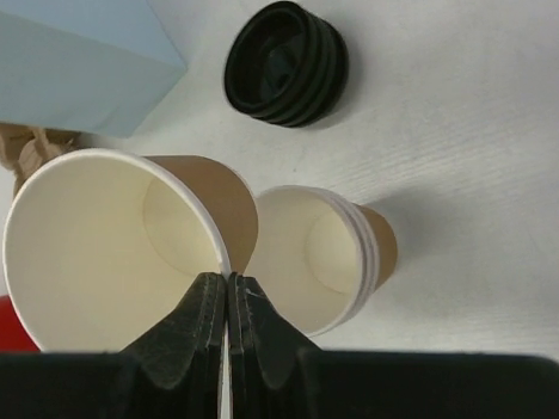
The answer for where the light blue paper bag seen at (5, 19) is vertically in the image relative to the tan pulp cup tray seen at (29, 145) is up.
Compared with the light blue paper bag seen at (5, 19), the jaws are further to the right in the image.
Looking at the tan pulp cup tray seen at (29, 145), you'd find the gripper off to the right in this shot.
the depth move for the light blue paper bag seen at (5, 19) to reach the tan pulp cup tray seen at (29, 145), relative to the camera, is farther
